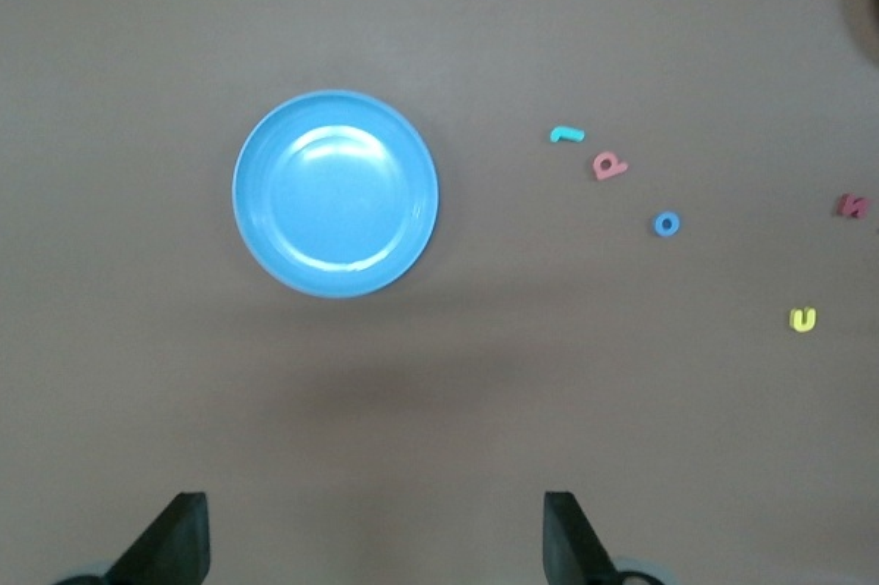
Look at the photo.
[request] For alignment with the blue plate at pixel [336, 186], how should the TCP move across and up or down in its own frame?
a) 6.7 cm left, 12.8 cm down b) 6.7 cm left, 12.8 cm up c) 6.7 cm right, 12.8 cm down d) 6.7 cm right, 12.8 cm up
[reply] b
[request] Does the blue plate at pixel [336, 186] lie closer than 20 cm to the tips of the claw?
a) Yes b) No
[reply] b
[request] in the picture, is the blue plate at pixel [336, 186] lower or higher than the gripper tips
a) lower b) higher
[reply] b
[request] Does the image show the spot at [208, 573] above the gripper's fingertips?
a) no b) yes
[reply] a
